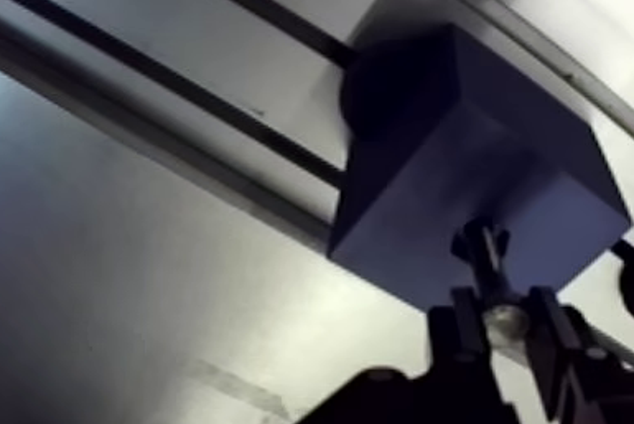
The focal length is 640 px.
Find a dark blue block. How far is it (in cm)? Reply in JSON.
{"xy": [473, 150], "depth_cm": 18.6}
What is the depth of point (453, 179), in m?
0.193
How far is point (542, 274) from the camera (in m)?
0.214
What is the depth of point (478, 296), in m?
0.180
